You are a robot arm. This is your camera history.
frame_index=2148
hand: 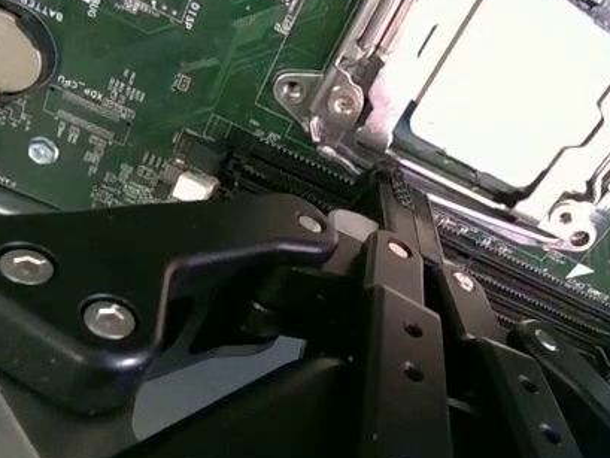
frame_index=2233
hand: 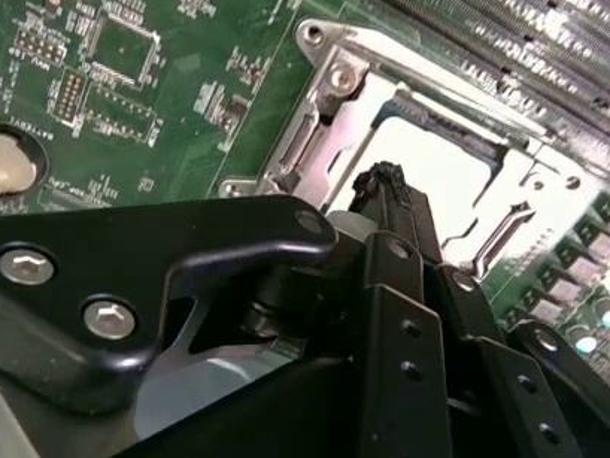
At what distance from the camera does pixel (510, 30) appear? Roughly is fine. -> 161 millimetres.
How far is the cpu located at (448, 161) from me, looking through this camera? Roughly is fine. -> 177 millimetres.
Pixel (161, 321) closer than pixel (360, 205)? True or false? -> True.
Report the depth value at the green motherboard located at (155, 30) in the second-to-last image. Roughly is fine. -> 148 millimetres.
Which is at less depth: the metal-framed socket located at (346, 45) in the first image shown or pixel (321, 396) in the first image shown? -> Pixel (321, 396) in the first image shown.
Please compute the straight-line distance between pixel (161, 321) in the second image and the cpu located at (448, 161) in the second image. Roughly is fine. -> 121 millimetres.
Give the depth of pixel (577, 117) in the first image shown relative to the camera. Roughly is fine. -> 145 millimetres.
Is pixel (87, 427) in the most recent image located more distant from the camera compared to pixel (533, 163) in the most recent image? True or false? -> False.
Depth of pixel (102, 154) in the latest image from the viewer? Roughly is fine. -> 191 millimetres.
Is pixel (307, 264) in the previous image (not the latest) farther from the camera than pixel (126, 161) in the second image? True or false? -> False.
